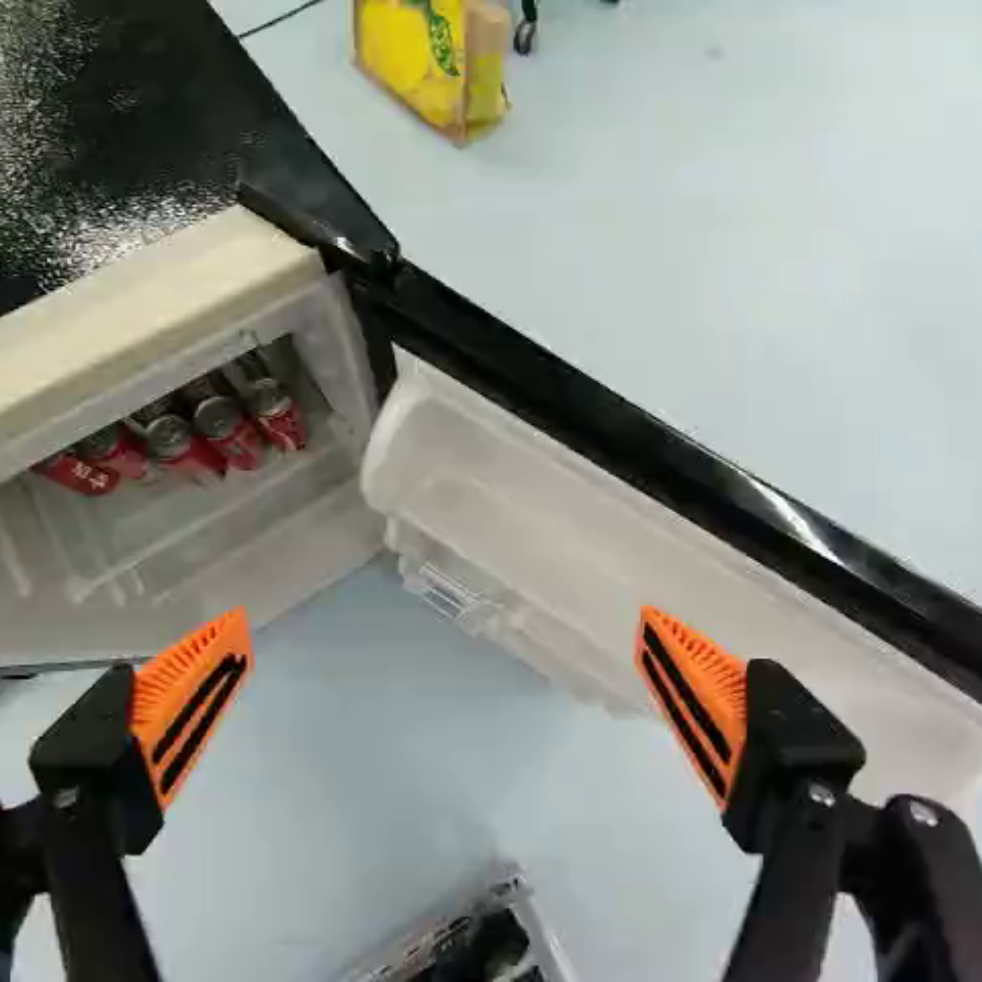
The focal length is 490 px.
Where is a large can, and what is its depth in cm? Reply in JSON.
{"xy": [170, 440], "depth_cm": 53.5}
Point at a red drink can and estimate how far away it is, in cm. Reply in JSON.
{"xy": [107, 449], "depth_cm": 53.6}
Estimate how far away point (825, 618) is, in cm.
24.2
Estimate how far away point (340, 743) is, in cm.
91.1
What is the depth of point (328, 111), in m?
1.336
